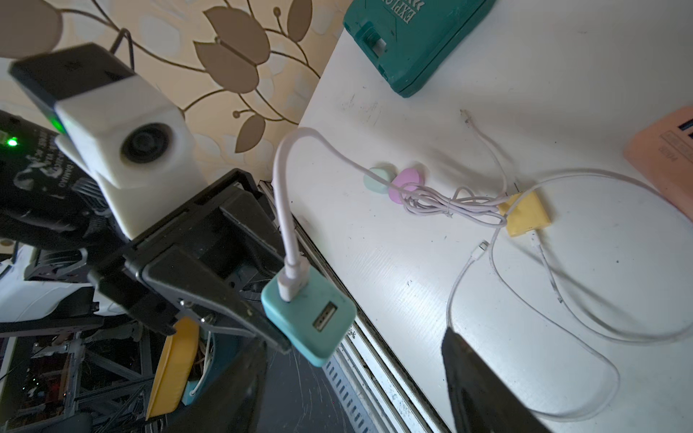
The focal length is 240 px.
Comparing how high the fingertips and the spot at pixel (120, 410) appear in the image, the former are higher.
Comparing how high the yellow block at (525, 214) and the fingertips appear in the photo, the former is higher.
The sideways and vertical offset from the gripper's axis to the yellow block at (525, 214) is 19.7 centimeters to the right and 3.9 centimeters down.
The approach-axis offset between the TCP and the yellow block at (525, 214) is 18.8 centimeters.
